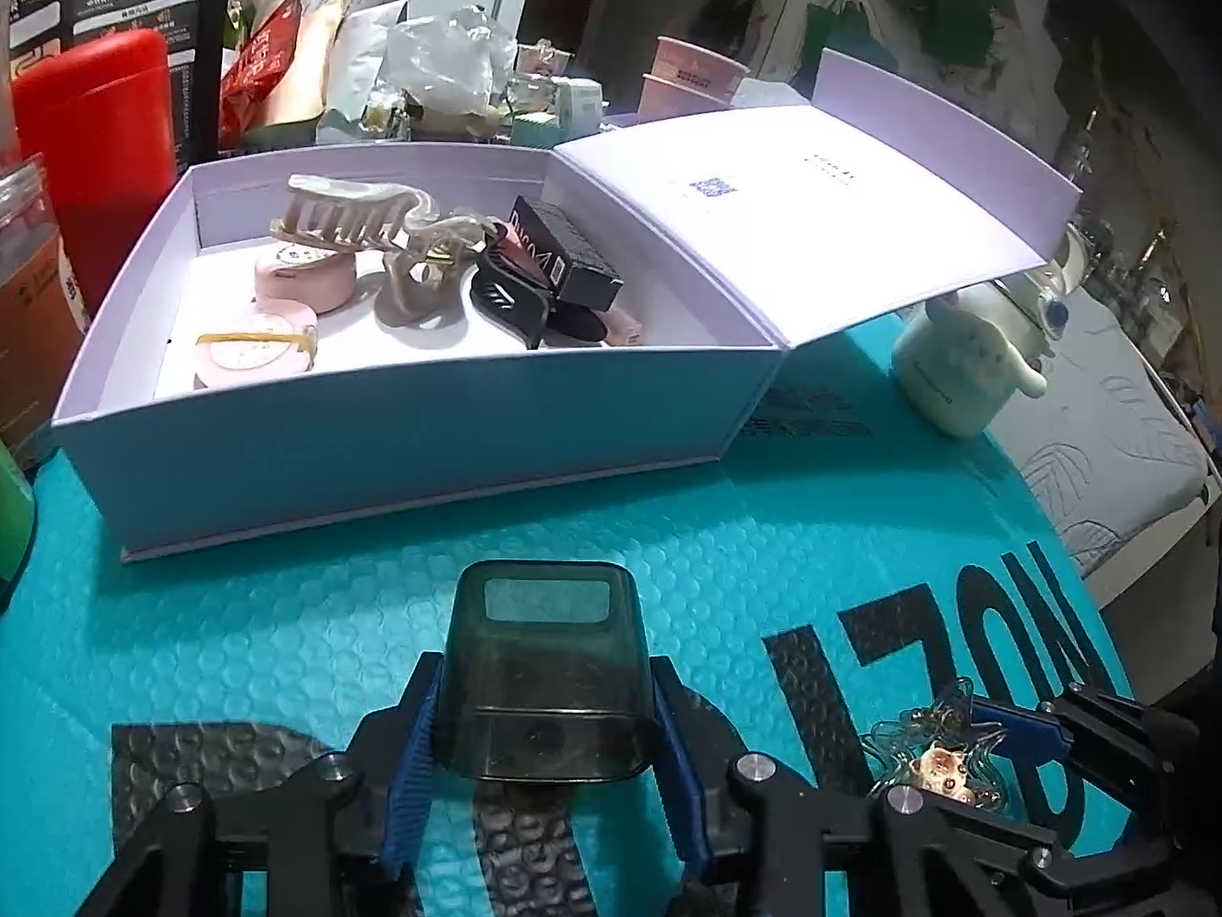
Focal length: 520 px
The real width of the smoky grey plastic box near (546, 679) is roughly 1.6 inches.
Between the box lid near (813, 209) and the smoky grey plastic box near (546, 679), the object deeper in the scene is the box lid.
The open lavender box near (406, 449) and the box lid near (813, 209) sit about 8.7 inches from each other.
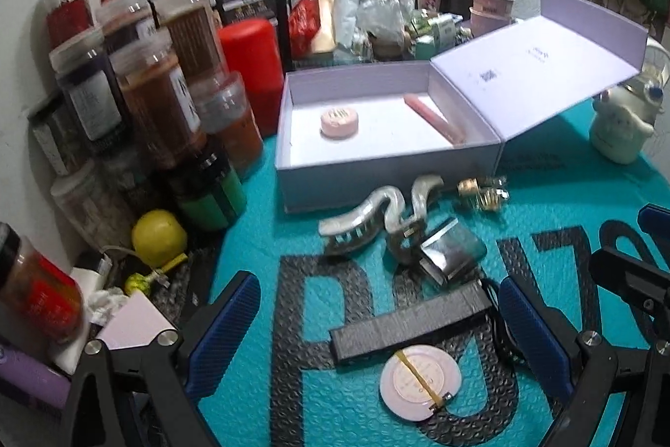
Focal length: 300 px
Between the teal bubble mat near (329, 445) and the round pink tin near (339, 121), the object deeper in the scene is the round pink tin.
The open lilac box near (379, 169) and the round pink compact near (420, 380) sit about 7.1 inches from each other.
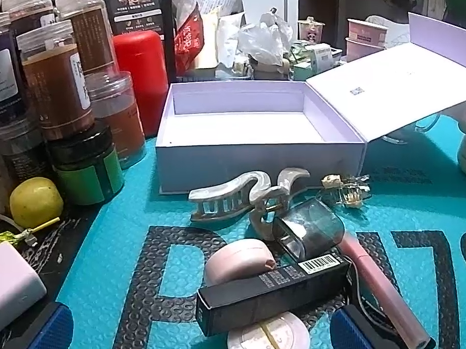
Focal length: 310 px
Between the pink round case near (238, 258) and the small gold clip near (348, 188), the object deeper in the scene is the small gold clip.
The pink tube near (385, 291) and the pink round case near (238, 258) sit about 4.4 inches from each other.
